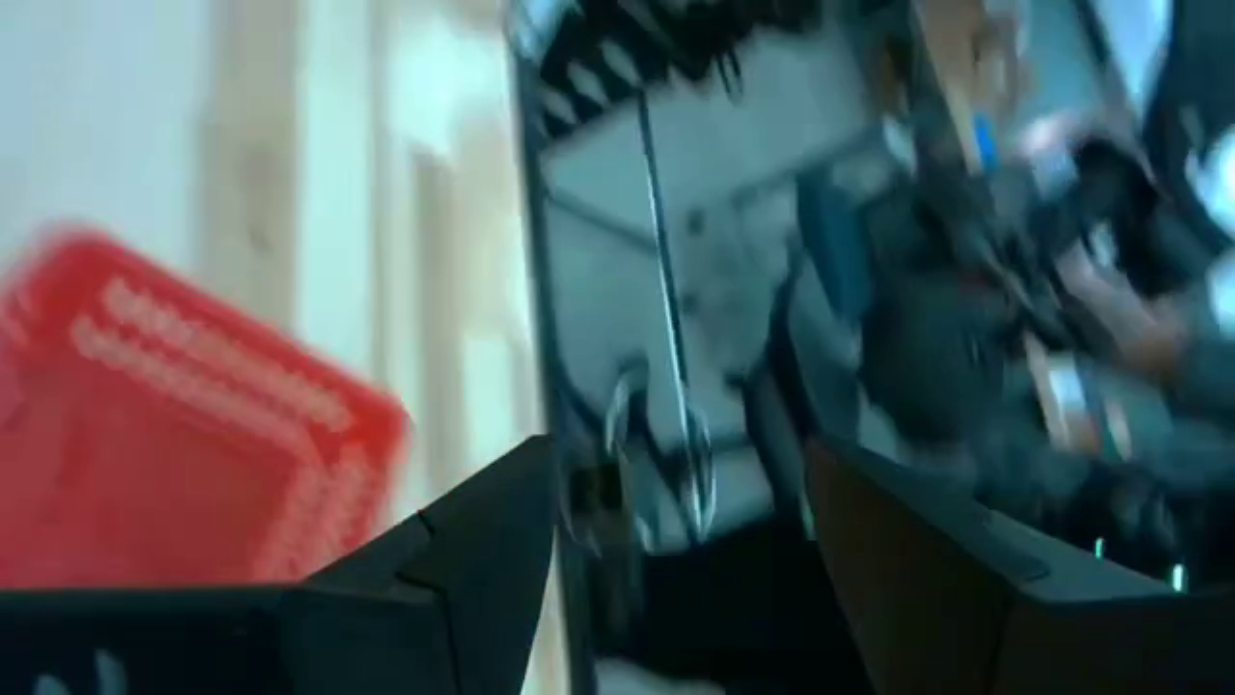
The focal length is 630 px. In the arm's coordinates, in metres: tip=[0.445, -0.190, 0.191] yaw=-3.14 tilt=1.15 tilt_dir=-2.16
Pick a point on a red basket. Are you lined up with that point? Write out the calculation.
Red basket: at (174, 444)
Going straight down, the gripper lands at: (226, 578)
Offset right in the picture ≈ -0.029 m
Offset up in the picture ≈ 0.039 m
Picture right, in the arm's axes = (cos(yaw), sin(yaw)) = (cos(-3.14), sin(-3.14)) = (-1.000, -0.002)
Picture up, in the arm's axes = (-sin(yaw), cos(yaw)) = (0.002, -1.000)
Move = offset right × picture right + offset up × picture up = -0.029 × (-1.000, -0.002) + 0.039 × (0.002, -1.000) = (0.029, -0.039) m
Target = tip + move = (0.445, -0.190) + (0.029, -0.039) = (0.474, -0.229) m
Distance to move = √(0.029² + (-0.039)²) = 0.049 m
Lined up (within 0.02 m)? 0.049 ≥ 0.02, so no
